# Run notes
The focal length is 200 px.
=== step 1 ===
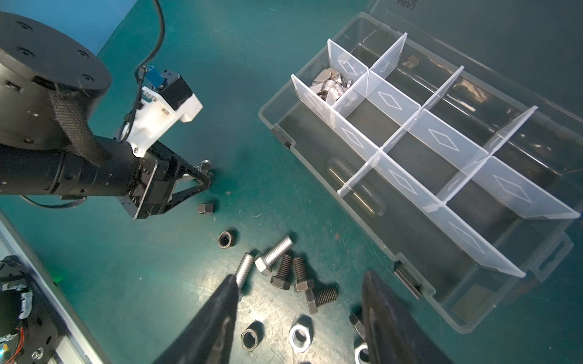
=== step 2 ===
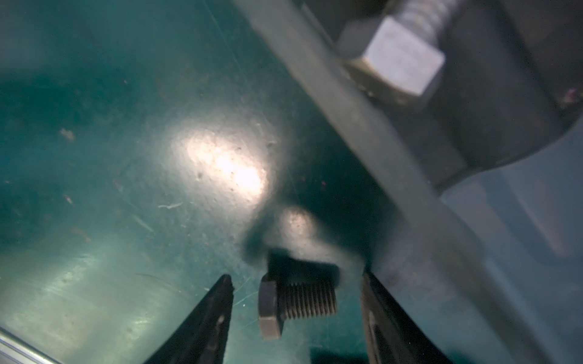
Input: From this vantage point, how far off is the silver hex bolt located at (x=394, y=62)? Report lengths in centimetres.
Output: 4.2 cm
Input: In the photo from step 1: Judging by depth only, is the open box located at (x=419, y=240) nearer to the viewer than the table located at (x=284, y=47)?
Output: yes
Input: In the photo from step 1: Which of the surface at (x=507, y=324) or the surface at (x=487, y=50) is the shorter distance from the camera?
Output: the surface at (x=507, y=324)
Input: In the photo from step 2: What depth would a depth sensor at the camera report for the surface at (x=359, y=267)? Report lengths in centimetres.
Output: 8.9 cm
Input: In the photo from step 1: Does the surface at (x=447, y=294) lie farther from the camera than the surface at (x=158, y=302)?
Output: no
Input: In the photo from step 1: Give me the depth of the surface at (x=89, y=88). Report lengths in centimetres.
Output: 14.2 cm
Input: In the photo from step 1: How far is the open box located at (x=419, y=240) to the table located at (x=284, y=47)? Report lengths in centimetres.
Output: 34.5 cm
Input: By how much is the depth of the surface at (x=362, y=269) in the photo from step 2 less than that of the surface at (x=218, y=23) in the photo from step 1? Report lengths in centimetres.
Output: 32.9 cm
